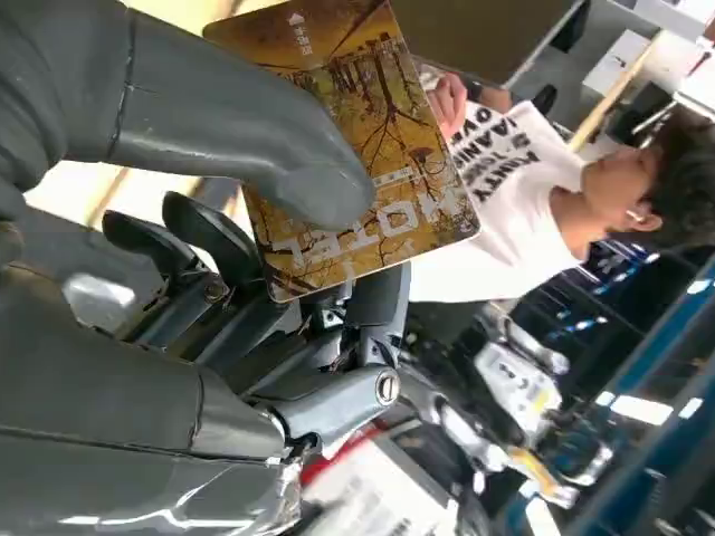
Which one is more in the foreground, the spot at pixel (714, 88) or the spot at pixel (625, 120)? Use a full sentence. In the depth comparison of the spot at pixel (714, 88) and the spot at pixel (625, 120), the closer one is the spot at pixel (625, 120).
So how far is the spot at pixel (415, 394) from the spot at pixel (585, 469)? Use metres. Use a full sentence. A string stretched from the spot at pixel (415, 394) to the spot at pixel (585, 469) would measure 0.73 metres.
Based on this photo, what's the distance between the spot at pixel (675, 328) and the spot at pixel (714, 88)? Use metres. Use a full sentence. A string stretched from the spot at pixel (675, 328) to the spot at pixel (714, 88) would measure 2.57 metres.
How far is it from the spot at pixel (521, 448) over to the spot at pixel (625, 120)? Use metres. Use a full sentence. The spot at pixel (521, 448) and the spot at pixel (625, 120) sit about 2.04 metres from each other.
